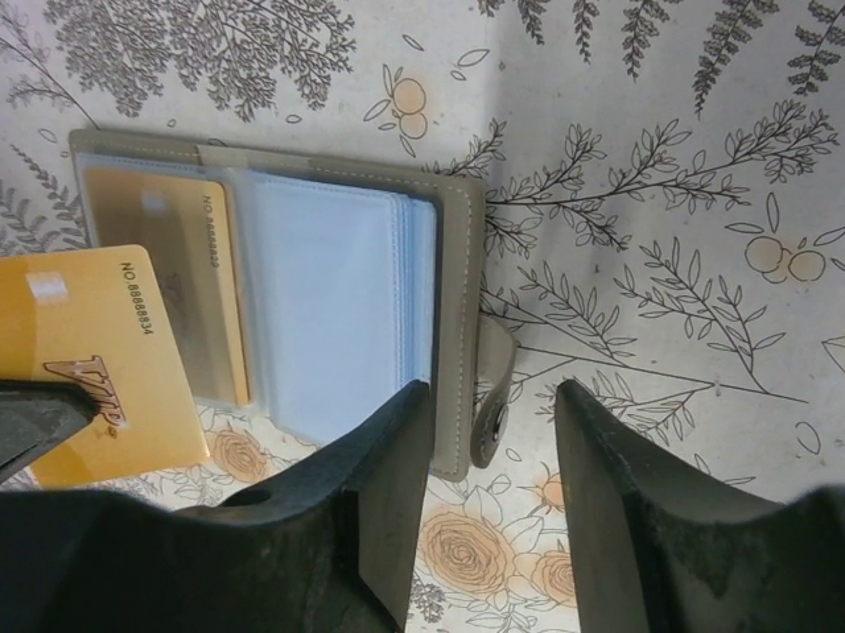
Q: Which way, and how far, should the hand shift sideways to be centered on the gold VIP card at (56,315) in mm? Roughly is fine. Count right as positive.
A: -129
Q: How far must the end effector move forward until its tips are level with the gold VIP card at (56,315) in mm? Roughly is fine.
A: 27
